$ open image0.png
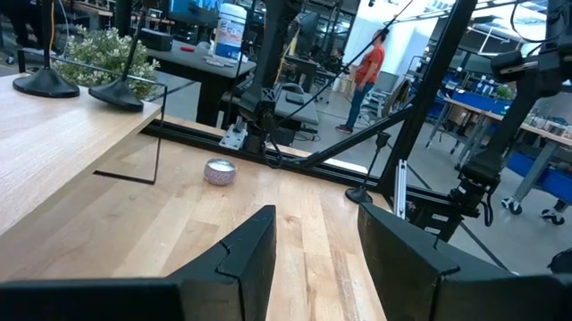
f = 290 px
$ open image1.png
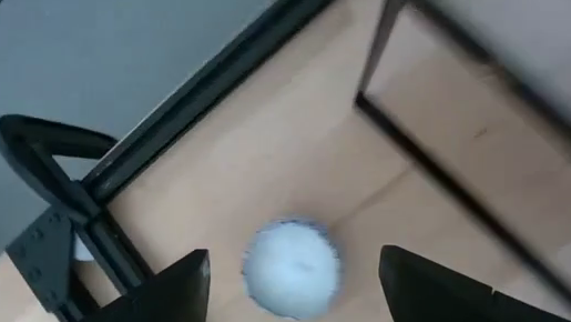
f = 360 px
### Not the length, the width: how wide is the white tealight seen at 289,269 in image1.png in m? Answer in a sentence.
The white tealight seen at 289,269 in image1.png measures 0.057 m across.

